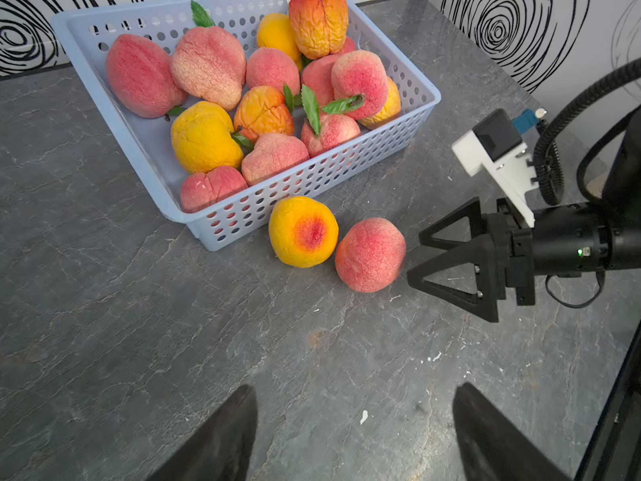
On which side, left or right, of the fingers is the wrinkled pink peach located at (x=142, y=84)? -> Left.
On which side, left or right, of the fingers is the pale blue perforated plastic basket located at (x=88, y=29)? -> Left.
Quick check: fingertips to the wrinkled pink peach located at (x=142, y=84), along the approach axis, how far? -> 26.1 cm.
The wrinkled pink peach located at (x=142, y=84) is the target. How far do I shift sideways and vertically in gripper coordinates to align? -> 22.3 cm left and 10.0 cm up.
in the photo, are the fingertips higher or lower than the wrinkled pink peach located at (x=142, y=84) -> Lower.
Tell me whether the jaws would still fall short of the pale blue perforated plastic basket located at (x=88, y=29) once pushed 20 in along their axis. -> Nope.
